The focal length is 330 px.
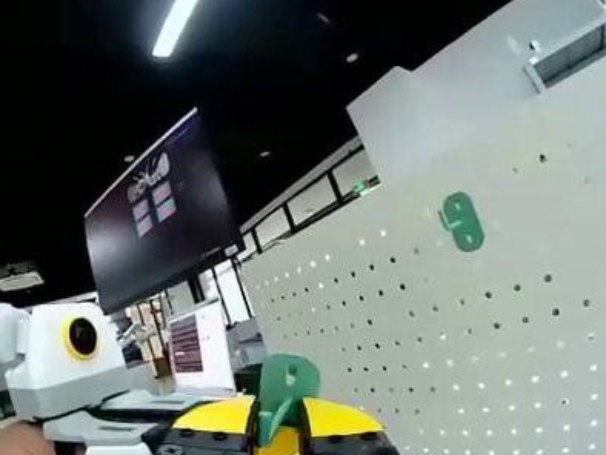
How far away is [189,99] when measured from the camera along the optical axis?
2.533 m

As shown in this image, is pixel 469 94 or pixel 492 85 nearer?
pixel 492 85

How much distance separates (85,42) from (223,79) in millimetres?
1203

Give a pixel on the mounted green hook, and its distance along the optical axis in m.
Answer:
(462, 222), 0.230 m

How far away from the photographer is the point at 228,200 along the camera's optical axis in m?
0.642

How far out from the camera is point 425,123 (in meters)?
2.605

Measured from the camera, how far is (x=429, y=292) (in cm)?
25.9

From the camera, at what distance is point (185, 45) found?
6.610ft

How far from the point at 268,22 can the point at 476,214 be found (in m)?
2.419

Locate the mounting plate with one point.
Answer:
(562, 362)

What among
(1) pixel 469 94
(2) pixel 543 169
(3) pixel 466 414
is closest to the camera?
(2) pixel 543 169

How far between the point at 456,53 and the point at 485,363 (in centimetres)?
288.6

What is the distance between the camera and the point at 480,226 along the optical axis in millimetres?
219

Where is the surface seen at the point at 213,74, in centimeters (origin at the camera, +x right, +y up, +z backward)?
(-70.6, 126.6, -238.3)

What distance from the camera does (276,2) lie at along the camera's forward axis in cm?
191.0

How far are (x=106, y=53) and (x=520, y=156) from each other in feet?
7.861

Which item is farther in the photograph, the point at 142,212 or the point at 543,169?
the point at 142,212

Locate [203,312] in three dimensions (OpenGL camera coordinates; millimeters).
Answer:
(-252, -218, -784)

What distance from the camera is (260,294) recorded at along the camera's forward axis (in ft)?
1.502
